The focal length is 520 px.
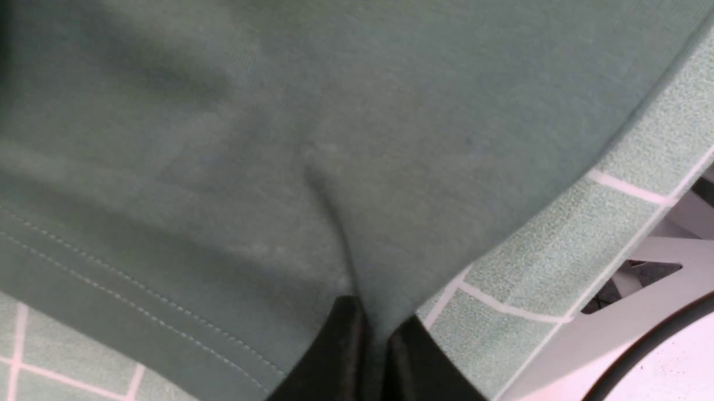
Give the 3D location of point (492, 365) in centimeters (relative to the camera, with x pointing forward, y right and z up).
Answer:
(16.1, 4.2, -5.1)

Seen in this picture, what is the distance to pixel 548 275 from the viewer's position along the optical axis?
0.14 metres

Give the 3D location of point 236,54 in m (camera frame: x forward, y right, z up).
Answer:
(0.126, -0.029, 0.035)

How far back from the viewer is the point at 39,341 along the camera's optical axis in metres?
0.17

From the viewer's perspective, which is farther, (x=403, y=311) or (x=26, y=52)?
(x=26, y=52)

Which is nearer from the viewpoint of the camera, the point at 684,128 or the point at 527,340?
the point at 684,128

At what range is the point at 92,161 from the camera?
13.9 centimetres

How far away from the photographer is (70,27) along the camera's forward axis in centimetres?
12.9

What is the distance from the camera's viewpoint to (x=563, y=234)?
0.456 feet

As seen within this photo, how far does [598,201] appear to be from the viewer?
137 millimetres

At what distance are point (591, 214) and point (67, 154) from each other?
0.455ft

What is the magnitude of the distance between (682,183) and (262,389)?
128mm

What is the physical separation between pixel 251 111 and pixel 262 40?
0.02 meters

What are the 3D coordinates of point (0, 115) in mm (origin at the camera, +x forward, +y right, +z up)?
(137, -93, 22)

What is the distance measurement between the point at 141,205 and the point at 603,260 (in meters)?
0.12

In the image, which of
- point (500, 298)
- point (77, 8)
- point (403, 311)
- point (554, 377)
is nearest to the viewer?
point (403, 311)

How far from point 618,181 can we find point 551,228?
0.068 ft

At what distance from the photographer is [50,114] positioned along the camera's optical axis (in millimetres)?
137

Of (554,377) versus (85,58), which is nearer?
(85,58)

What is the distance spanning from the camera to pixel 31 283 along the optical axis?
0.493ft

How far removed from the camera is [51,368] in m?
0.18

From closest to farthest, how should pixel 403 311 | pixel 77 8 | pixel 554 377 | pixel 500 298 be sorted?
pixel 403 311 < pixel 77 8 < pixel 500 298 < pixel 554 377

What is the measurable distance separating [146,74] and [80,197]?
0.04 meters
